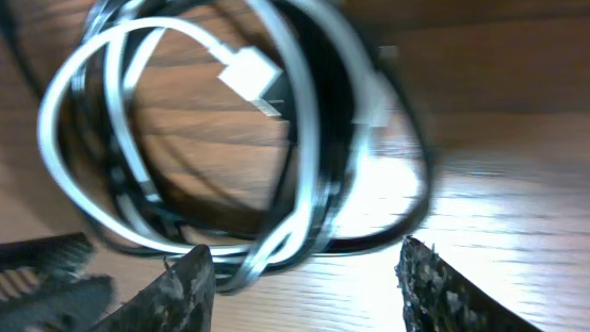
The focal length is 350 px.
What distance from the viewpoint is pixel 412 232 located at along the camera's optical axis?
0.122 meters

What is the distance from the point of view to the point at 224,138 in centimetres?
13.9

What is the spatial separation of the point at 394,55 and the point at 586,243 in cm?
8.0

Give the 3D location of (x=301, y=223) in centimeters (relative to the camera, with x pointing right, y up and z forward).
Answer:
(0.3, -2.1, 12.7)

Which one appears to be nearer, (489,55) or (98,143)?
(489,55)

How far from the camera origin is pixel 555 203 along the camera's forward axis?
0.101 m

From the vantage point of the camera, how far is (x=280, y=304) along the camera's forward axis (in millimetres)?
161

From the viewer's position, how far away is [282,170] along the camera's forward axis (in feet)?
0.440

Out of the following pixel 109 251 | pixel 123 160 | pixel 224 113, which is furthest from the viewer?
pixel 109 251

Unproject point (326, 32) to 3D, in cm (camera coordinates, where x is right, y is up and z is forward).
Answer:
(0.9, 4.0, 10.2)

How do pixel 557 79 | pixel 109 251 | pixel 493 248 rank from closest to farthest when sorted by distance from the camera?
1. pixel 557 79
2. pixel 493 248
3. pixel 109 251

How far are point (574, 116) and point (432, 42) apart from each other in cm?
4.3

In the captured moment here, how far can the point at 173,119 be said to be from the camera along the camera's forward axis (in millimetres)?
147

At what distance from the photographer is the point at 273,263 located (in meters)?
0.142

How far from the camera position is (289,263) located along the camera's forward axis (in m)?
0.142

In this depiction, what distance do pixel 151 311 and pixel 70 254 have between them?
5.93 inches

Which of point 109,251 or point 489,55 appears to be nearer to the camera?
point 489,55

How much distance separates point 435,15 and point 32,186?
236 millimetres

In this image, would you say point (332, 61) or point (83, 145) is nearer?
point (332, 61)

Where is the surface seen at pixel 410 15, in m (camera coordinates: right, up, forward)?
(0.033, 0.044, 0.098)

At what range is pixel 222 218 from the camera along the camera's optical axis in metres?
0.156

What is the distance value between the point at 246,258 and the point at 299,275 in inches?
0.97

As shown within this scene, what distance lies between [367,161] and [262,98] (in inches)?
1.66
